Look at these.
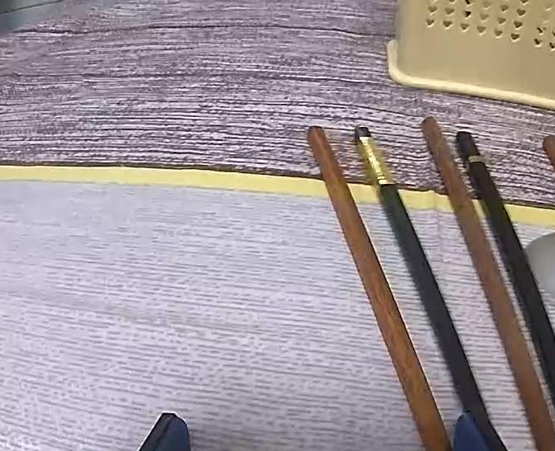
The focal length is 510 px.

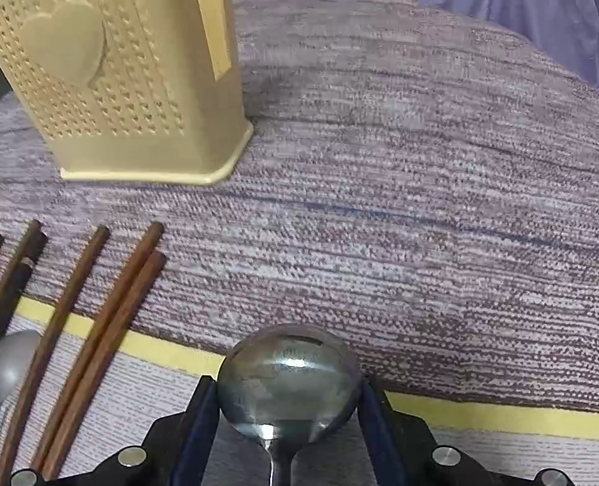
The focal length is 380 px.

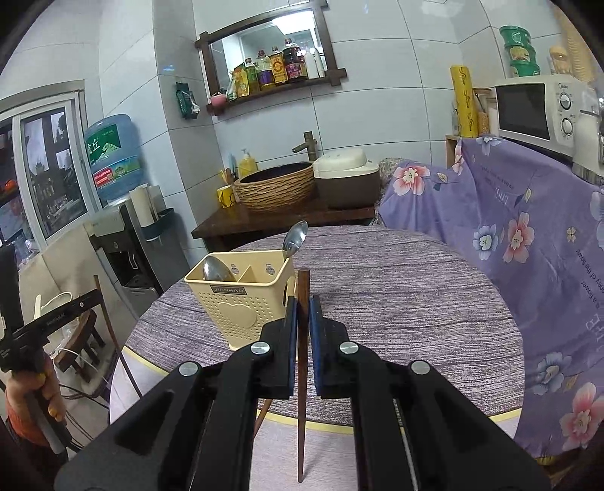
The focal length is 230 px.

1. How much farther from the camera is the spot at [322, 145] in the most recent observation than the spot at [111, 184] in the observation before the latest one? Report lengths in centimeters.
91.9 cm
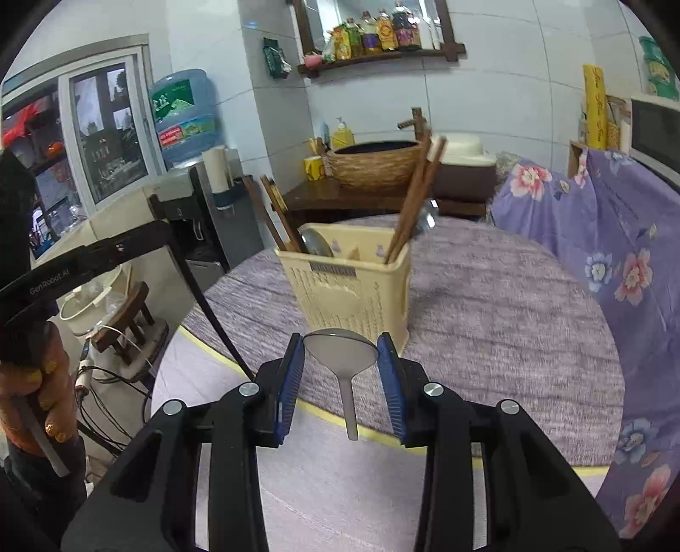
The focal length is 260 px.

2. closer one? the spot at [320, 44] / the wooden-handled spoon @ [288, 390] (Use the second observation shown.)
The wooden-handled spoon @ [288, 390]
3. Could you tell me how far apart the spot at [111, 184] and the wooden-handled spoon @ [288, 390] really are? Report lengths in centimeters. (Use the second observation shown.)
18.0 cm
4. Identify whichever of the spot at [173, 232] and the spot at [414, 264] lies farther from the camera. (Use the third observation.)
The spot at [173, 232]
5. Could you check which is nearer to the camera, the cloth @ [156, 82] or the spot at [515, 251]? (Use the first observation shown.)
The spot at [515, 251]
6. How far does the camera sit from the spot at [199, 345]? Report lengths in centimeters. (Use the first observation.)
14.1 cm
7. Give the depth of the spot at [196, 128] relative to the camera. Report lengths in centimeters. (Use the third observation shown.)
101.0 cm
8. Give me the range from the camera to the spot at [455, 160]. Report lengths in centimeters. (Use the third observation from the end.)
20.4 cm
